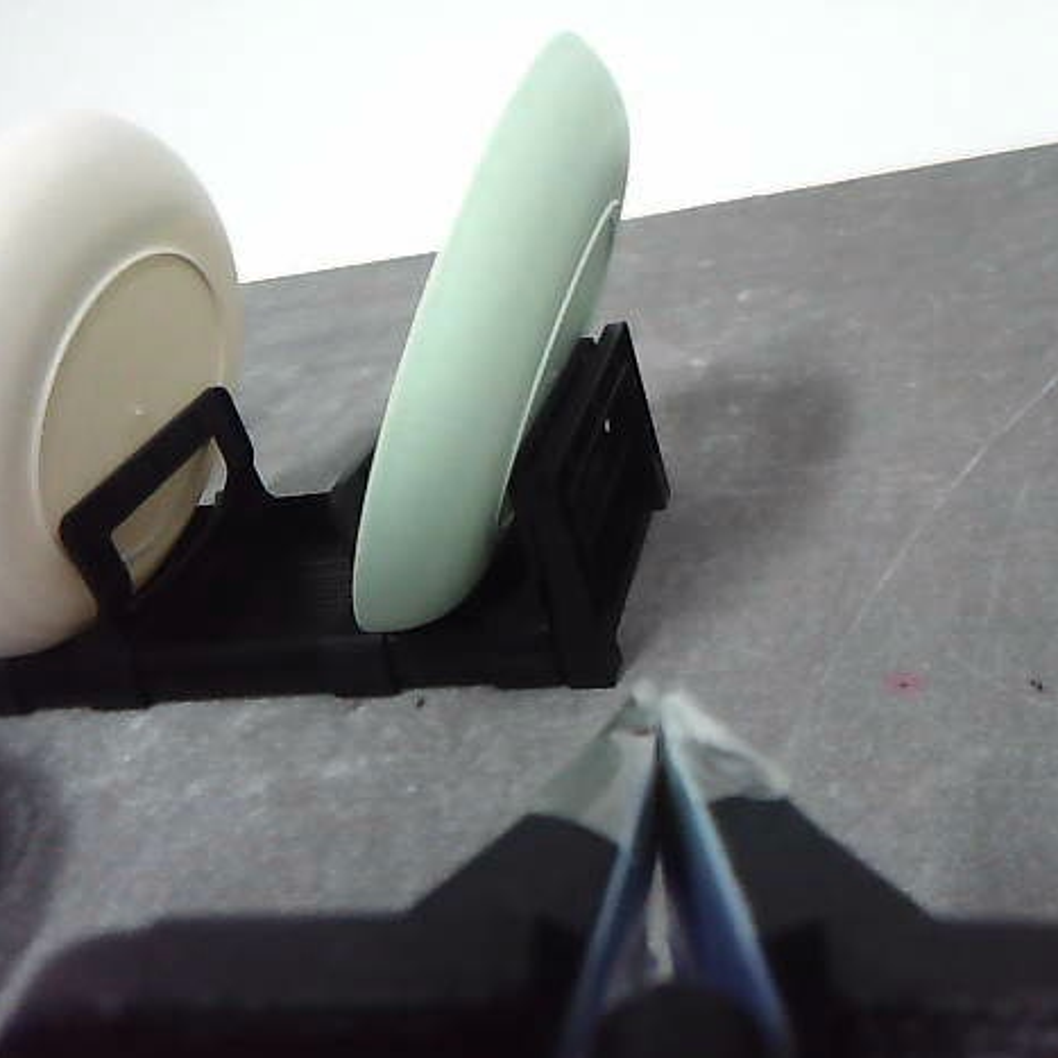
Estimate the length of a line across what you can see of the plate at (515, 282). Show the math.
Actual size ≈ 17.5 cm
Edge pixels: (369, 628), (607, 69)
Size in pixels = √((607 − 369)² + (628 − 69)²) = 608 px
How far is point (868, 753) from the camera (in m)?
0.285
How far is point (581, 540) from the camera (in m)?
0.314
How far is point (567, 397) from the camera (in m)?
0.327
